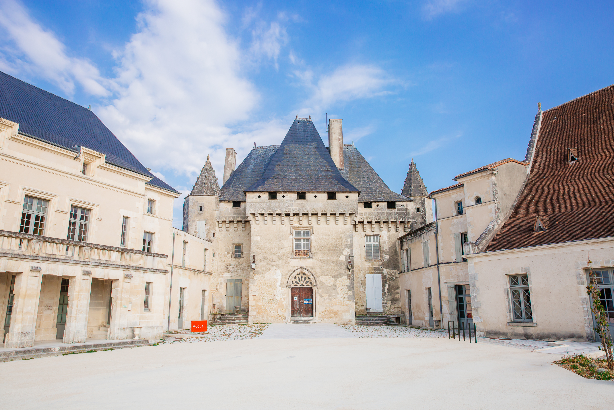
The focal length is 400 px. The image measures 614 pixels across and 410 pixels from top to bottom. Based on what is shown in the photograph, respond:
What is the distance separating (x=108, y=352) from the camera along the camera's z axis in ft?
36.2

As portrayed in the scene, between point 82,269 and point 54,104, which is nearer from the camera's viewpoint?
point 82,269

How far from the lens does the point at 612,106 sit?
48.5 ft

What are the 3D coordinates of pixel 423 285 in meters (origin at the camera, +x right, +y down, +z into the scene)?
(5.84, 4.02, 20.20)

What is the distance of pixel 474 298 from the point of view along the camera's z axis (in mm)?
14180

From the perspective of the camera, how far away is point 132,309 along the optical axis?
44.4ft

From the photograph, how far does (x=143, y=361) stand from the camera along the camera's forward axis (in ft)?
30.0

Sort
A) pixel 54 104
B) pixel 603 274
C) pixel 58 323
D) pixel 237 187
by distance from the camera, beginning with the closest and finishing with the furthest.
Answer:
pixel 603 274, pixel 58 323, pixel 54 104, pixel 237 187

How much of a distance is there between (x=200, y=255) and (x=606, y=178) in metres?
19.1

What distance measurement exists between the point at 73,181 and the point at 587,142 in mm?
18221

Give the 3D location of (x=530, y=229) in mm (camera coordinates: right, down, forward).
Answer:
(7409, 825, 13391)

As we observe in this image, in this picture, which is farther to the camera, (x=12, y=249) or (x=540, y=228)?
(x=540, y=228)

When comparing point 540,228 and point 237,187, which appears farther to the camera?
point 237,187

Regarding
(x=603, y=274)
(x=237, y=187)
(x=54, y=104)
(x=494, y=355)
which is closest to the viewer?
(x=494, y=355)

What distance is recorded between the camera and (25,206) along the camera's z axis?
12656 millimetres

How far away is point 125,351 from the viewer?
11117mm

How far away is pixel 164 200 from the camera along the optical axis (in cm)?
1850

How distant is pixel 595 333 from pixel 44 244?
15474 millimetres

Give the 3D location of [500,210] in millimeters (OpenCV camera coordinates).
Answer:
(7015, 189, 14641)

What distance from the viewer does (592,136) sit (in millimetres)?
14523

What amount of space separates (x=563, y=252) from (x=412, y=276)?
414 inches

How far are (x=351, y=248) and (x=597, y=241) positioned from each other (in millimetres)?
13307

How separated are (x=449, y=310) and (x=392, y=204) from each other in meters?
9.42
